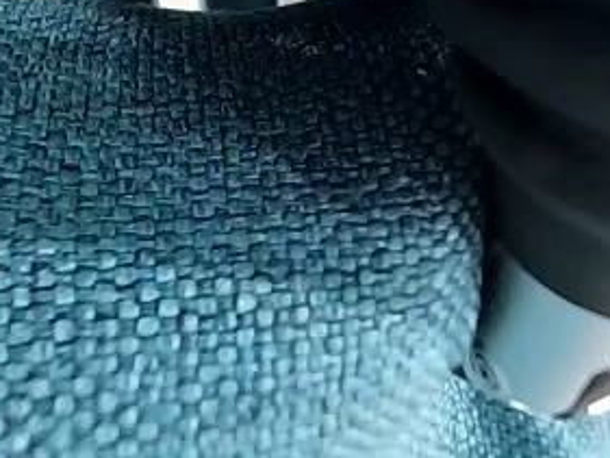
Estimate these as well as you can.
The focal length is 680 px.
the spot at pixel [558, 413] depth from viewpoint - 10 cm.
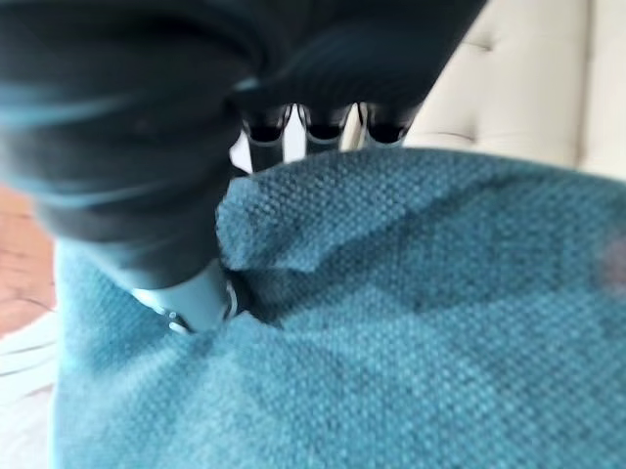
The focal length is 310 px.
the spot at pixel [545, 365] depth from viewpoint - 7 cm.
